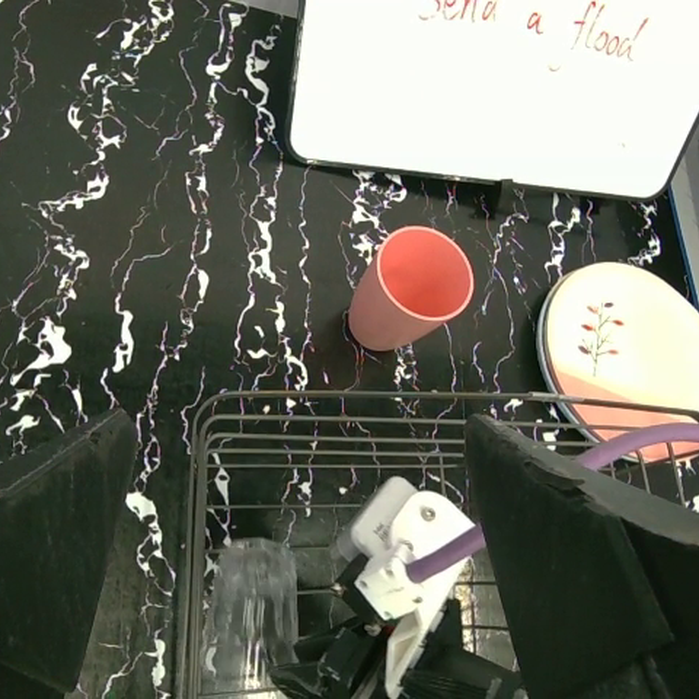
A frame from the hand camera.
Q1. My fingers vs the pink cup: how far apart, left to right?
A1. 3.6 in to the right.

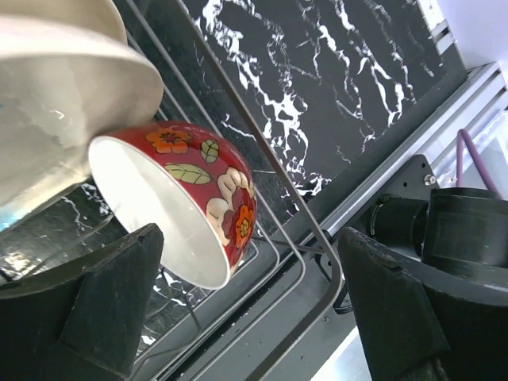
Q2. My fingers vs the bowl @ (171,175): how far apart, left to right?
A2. 1.5 in to the left.

